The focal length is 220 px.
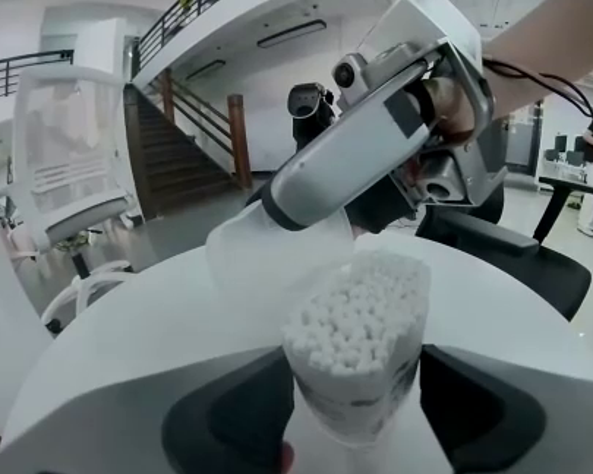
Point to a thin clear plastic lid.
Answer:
(256,252)

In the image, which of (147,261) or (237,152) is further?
(237,152)

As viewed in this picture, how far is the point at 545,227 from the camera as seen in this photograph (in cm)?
48.7

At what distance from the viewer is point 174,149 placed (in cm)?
313.1

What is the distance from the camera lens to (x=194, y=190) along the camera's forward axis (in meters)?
2.855

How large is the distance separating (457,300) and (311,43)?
4.044 metres

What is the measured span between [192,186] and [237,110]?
44.63 inches

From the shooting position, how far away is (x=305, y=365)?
0.198 feet

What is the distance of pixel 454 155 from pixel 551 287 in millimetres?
634

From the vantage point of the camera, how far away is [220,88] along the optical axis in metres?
3.875

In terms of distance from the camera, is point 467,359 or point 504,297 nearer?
point 467,359

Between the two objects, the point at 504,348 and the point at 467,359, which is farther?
the point at 504,348

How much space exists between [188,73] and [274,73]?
192.6 centimetres

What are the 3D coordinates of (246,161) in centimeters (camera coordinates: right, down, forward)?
(-72.0, -104.9, 309.4)

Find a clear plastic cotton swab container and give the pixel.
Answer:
(356, 307)

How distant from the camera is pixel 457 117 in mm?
107

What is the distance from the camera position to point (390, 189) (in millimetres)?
150

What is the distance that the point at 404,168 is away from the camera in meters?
0.143

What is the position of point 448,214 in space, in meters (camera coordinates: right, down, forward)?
(0.333, -0.053, 0.411)
